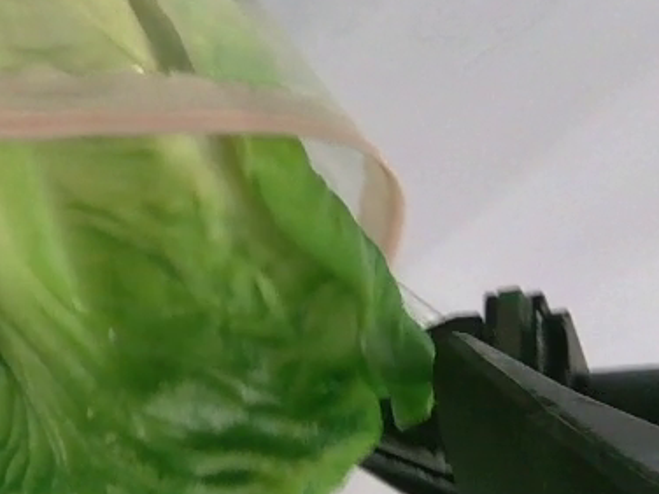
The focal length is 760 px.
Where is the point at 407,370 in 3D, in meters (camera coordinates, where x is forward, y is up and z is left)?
(0.169, -0.027, -0.016)

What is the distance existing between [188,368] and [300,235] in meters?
0.035

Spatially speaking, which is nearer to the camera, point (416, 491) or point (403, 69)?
point (416, 491)

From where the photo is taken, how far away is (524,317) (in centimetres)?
24.4

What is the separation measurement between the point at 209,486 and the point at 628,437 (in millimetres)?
88

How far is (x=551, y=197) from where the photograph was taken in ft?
2.479

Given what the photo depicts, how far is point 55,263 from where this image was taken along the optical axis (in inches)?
5.43

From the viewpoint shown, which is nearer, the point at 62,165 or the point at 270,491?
the point at 62,165

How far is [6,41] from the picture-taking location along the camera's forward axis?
13.2 cm

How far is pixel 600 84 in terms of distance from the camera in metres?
0.657

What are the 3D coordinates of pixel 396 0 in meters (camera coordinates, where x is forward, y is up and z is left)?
(0.678, 0.215, -0.056)

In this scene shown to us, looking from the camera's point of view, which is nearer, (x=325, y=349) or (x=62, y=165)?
(x=62, y=165)

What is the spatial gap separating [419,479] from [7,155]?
0.182m

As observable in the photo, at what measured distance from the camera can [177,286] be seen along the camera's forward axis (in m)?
0.144

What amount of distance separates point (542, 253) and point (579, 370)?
578mm

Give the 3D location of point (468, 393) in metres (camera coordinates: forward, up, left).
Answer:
(0.133, -0.025, -0.023)

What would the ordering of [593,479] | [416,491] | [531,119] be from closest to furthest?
[593,479]
[416,491]
[531,119]

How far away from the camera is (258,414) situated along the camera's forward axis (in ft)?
0.508

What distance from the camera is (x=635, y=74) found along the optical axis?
0.639 m

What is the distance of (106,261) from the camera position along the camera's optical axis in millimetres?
140

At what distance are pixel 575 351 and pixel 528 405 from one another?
0.156m

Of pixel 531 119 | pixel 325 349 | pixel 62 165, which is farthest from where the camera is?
pixel 531 119

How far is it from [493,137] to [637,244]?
16.7cm
